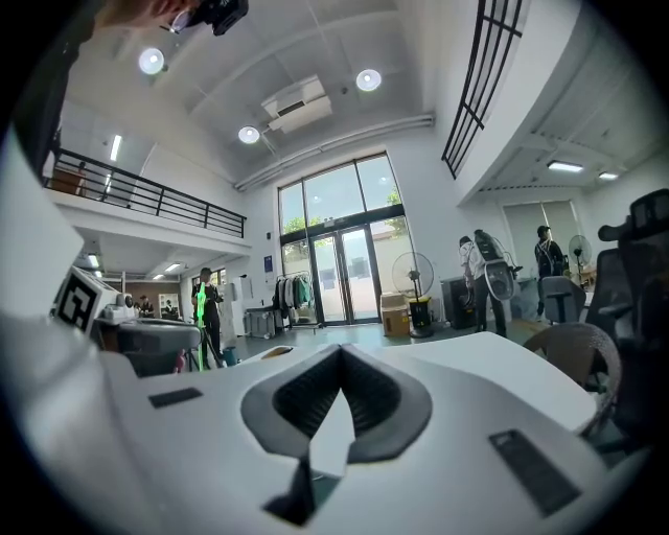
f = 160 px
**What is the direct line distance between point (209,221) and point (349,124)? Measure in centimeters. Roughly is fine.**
about 502 cm

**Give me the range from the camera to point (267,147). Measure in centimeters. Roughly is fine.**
about 432 cm

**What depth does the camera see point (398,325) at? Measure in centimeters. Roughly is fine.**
about 274 cm

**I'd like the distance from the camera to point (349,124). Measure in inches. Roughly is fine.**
about 151 in

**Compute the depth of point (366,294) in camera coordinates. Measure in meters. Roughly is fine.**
about 3.86 m

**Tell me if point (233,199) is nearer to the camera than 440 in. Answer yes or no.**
yes

